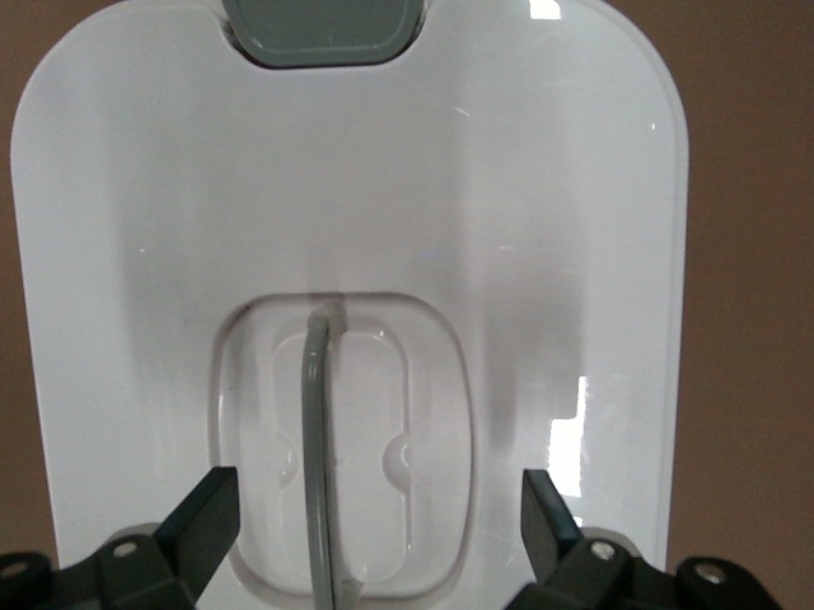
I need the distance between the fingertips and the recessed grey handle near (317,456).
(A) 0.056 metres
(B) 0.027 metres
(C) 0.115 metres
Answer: B
